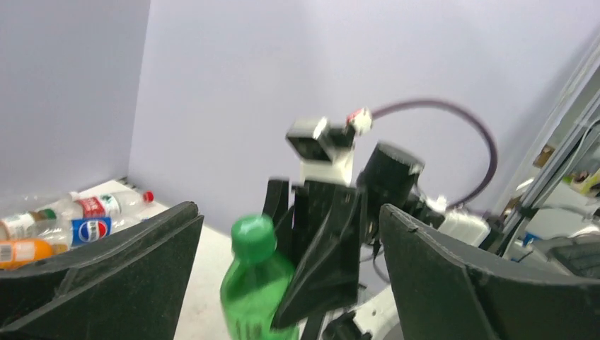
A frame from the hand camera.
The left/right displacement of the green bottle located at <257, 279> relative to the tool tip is 0.025 metres to the left.
